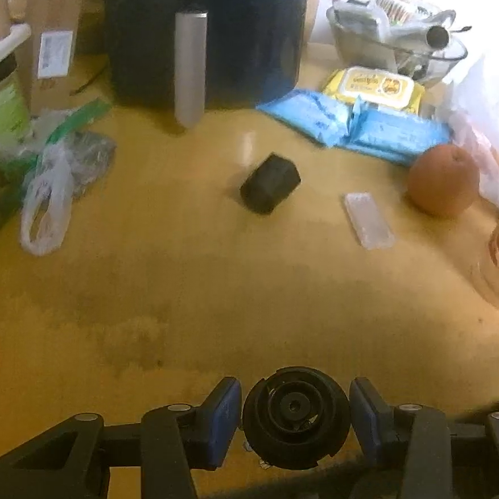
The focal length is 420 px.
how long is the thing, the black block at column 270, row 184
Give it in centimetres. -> 6.2 centimetres
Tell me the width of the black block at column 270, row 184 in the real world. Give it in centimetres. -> 4.1 centimetres
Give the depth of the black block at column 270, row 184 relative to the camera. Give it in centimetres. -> 37.3 centimetres
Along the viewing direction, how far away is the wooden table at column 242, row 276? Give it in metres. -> 0.356 metres
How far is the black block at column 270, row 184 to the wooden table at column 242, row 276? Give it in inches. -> 3.5 inches
